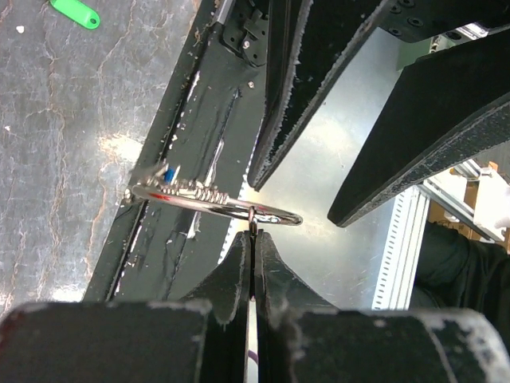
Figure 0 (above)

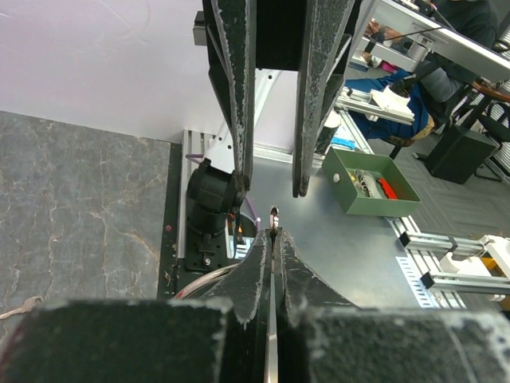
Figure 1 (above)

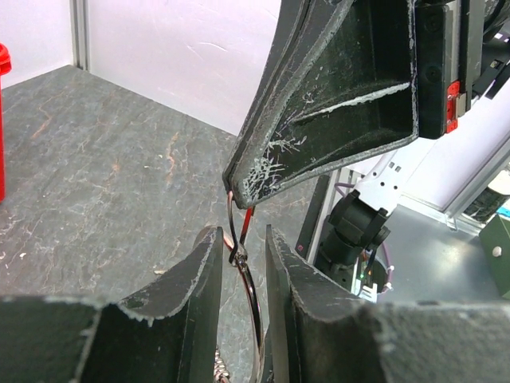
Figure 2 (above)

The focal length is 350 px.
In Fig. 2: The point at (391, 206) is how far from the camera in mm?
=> Estimated at 501 mm.
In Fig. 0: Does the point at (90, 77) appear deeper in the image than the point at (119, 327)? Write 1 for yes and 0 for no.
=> 1
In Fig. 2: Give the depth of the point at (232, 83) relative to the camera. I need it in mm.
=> Estimated at 823 mm.
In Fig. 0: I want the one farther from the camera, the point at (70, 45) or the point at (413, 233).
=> The point at (413, 233), by depth.
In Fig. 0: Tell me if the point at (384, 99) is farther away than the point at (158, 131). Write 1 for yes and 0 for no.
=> 1
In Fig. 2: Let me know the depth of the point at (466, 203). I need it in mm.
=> Maybe 791 mm.
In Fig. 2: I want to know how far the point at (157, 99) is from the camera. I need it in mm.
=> Approximately 913 mm.
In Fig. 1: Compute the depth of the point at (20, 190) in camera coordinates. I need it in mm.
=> Approximately 575 mm.
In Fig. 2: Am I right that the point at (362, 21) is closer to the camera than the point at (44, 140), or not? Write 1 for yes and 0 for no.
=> 1
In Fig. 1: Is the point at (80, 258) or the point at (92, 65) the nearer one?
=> The point at (80, 258) is closer.
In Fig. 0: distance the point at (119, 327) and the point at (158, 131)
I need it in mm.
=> roughly 409 mm
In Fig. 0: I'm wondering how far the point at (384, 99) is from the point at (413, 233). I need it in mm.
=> It comes to 286 mm.
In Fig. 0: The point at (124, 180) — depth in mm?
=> Looks like 392 mm.
